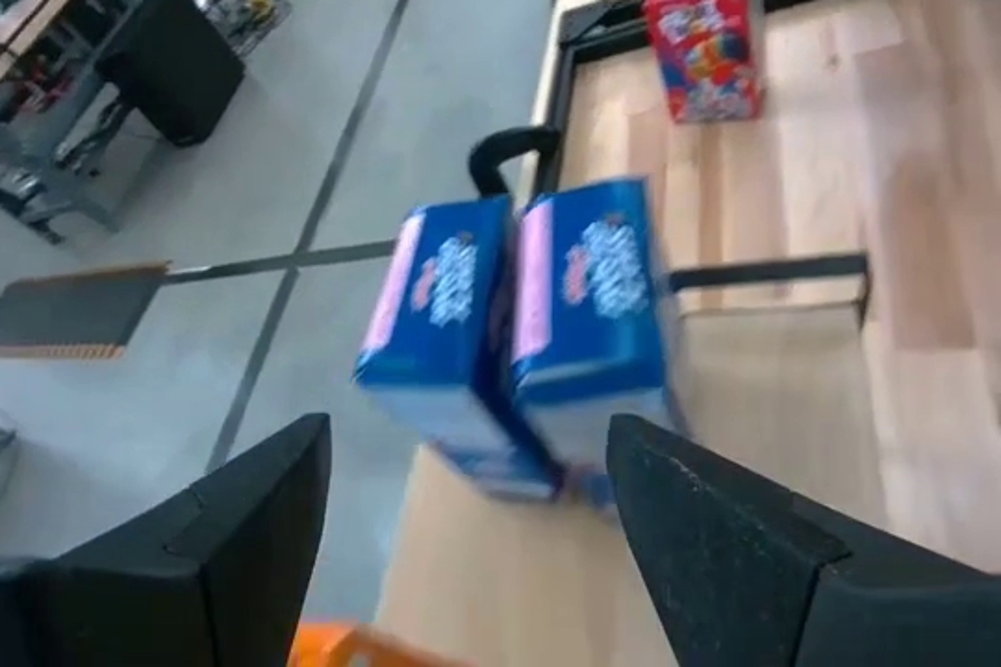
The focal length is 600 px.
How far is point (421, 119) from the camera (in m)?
2.420
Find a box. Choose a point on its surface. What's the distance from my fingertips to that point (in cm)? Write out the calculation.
Where the fingertips would meet: pixel (478, 443), depth ≈ 11.0 cm
Box: pixel (432, 364), depth ≈ 18.0 cm
Ahead = object depth - fingertip depth = 18.0 - 11.0 = 7.0 cm
Right of the fingertips ≈ -0.7 cm
Down from the fingertips ≈ -1.1 cm
Distance = sqrt(ahead^2 + right^2 + down^2) = sqrt(7.0^2 + (-0.7)^2 + (-1.1)^2) = 7.1 cm
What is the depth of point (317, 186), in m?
2.516
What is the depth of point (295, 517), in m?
0.084
